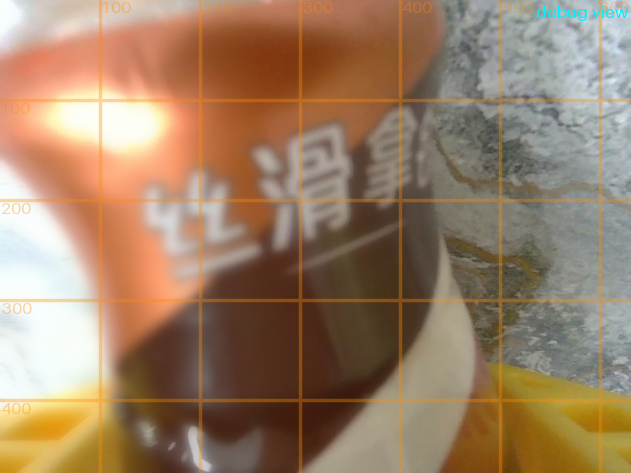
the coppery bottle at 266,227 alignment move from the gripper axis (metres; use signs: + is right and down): -0.009, -0.049
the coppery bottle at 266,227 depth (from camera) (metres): 0.057
